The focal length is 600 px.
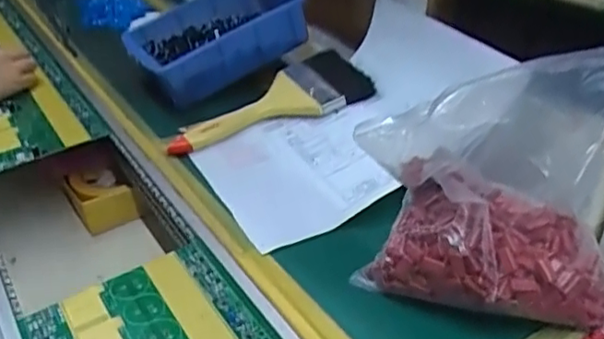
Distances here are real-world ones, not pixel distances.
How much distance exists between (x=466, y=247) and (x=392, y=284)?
0.212 ft

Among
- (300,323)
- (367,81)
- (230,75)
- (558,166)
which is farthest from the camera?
(230,75)

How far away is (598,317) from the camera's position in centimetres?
40.0

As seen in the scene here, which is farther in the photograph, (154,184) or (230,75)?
(230,75)

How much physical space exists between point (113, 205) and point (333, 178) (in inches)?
11.10

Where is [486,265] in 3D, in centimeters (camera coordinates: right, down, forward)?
(11.8, 6.2, 38.5)

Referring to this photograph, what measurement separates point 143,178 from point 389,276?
294mm

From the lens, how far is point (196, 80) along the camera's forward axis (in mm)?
660

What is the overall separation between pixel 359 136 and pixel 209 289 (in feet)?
0.568

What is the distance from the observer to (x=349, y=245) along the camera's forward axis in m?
0.464

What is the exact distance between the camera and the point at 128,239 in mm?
715

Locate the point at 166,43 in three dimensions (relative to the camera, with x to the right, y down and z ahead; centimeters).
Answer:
(-16.6, -15.4, 74.3)

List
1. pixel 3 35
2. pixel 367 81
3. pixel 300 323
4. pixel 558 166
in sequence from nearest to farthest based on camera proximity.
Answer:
pixel 558 166, pixel 300 323, pixel 367 81, pixel 3 35

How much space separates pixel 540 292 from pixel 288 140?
29.3 centimetres

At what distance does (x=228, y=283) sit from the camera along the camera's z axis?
46.7 cm

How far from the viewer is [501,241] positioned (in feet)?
1.291

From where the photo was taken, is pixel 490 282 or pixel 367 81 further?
pixel 367 81

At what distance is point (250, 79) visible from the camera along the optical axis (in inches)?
28.40

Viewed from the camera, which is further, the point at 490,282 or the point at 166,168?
the point at 166,168

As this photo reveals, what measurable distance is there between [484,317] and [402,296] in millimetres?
57

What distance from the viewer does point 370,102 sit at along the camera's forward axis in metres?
0.597

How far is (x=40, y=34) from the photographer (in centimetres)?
106.1

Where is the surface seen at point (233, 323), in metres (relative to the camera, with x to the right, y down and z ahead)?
(-0.049, 0.112, 0.439)
